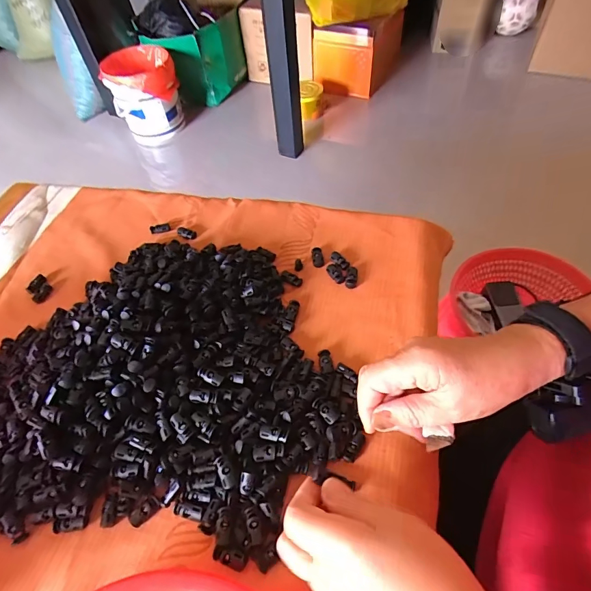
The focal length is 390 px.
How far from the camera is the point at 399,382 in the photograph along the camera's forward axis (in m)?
0.288

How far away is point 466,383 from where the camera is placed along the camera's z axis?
27.3cm

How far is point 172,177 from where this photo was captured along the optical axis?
5.577 ft

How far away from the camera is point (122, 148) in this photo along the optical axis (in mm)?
1768

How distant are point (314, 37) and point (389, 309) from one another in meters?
1.502

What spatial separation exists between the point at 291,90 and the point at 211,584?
1.302 metres

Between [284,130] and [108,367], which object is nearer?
[108,367]

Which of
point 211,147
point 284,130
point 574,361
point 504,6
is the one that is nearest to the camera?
point 574,361

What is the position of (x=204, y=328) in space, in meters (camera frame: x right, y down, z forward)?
(-0.095, 0.035, 0.412)

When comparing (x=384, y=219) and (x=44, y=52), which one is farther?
(x=44, y=52)

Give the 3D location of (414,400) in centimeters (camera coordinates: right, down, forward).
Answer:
(8.8, 7.7, 28.8)

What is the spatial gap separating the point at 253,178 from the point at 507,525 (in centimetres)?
172.8

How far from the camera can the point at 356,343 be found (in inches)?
16.87

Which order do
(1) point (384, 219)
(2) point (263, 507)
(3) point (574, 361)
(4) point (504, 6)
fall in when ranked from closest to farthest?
(3) point (574, 361) → (2) point (263, 507) → (1) point (384, 219) → (4) point (504, 6)

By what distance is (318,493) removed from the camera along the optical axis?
28.4 cm

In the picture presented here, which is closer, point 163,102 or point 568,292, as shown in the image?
point 568,292

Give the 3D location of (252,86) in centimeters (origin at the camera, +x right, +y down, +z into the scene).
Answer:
(-19.1, -92.0, 172.4)

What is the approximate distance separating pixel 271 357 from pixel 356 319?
0.351 feet

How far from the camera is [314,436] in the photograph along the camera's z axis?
35.4 cm

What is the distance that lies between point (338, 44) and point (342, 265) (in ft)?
4.733

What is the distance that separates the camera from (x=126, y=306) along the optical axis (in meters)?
0.419

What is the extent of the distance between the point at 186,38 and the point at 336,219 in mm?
1321

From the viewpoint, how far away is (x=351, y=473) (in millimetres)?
346
